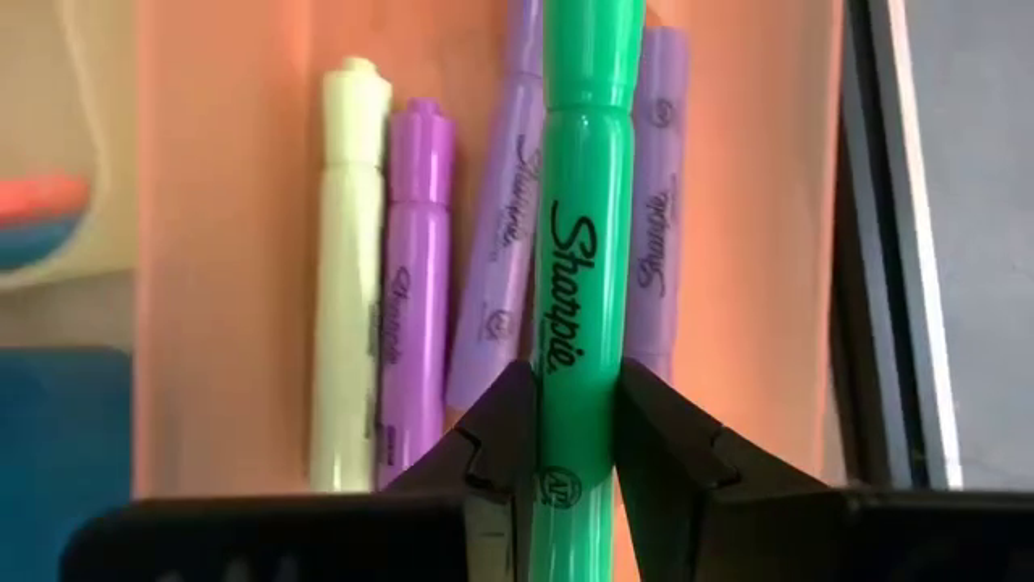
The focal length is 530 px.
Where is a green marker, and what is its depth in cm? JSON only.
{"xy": [577, 243], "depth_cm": 8.5}
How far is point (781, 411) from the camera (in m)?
0.168
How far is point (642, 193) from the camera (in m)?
0.149
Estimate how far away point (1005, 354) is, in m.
0.182
